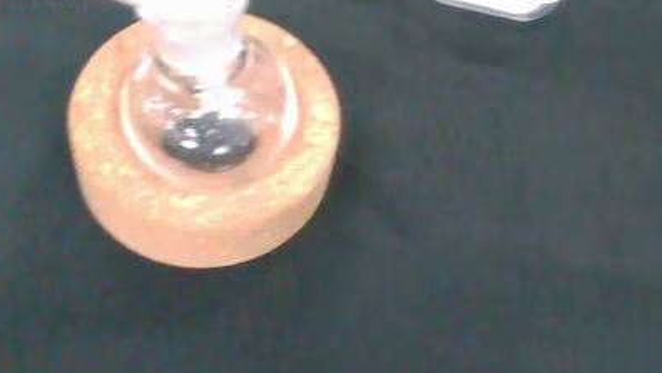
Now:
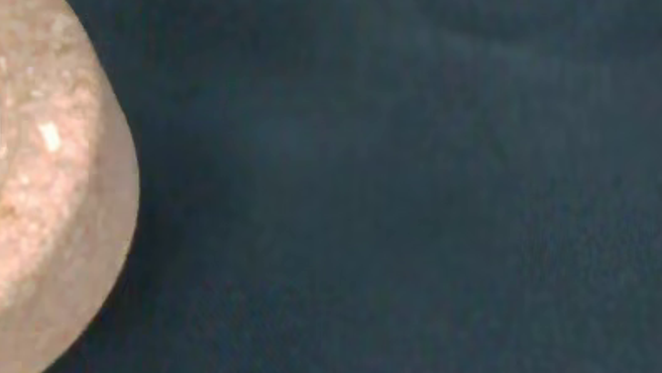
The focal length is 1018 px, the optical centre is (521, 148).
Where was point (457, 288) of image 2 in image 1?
[485, 188]
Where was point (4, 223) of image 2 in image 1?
[307, 149]
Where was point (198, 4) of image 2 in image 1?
[337, 50]
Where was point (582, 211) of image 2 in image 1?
[541, 151]
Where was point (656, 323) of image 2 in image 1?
[581, 203]
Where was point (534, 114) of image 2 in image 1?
[512, 103]
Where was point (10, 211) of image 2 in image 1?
[309, 144]
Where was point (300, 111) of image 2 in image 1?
[397, 103]
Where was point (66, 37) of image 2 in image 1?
[315, 66]
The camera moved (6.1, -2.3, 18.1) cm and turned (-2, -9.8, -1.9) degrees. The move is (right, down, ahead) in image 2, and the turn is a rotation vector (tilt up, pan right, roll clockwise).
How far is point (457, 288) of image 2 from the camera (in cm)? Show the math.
Match in image 1: (485, 188)
Lens distortion: small
With the camera's turn undone = (485, 188) rotated by (2, 9.8, 1.9) degrees = (659, 154)
Shift in x = 659 - 457 = 202 px
Pixels from centre = 659 - 521 = 138 px
Depth = (focal length · move right - pixels from centre · move ahead) / shift = (1018 · 6.1 - 138 · 18.1) / 202 = (6209.8 - 2497.8) / 202 = 3712 / 202 = 18.4 cm
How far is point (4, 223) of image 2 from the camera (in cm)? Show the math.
Match in image 1: (307, 149)
Lens distortion: too large to triangulate
Depth ≈ 14.3 cm
